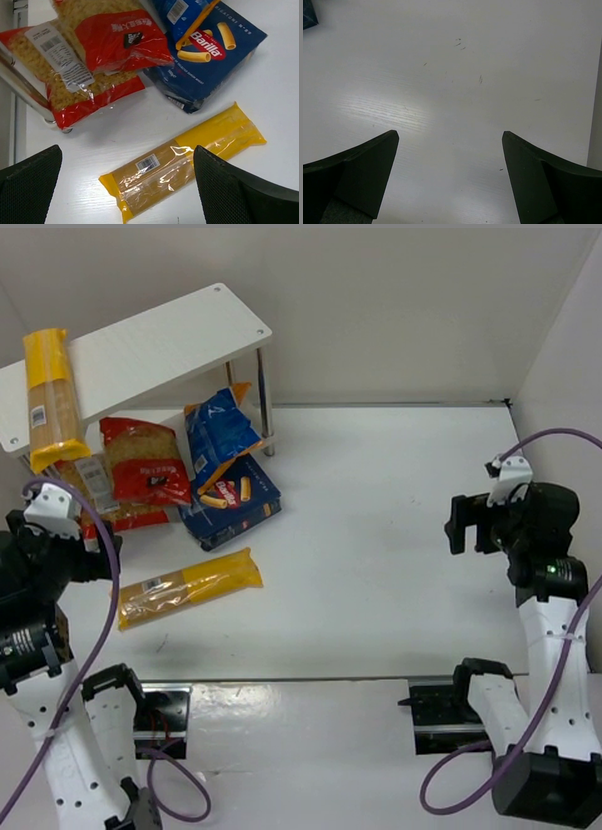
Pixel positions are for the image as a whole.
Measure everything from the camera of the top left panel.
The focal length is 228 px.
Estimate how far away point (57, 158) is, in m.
0.144
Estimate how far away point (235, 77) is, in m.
0.471
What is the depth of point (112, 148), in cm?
44.0
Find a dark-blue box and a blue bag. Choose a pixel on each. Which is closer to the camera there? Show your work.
Dark-blue box: at (210, 57), depth ≈ 41.3 cm
Blue bag: at (193, 0), depth ≈ 36.7 cm
Depths: 36.7 < 41.3
Answer: blue bag
